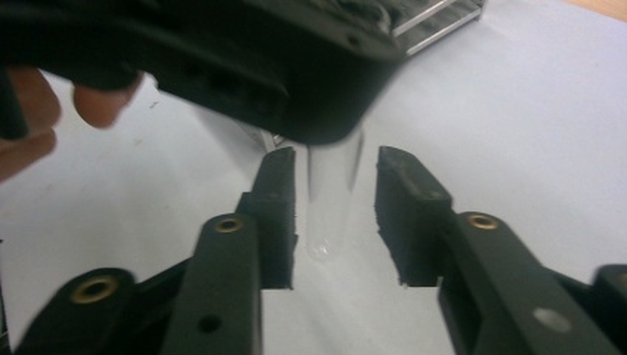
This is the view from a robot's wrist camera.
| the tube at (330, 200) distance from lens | 20.2 cm |
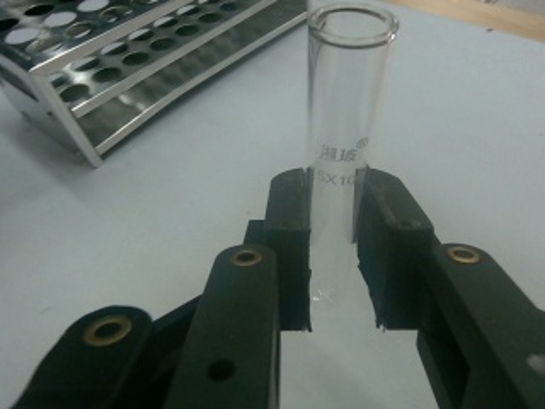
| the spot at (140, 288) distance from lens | 19.5 cm |
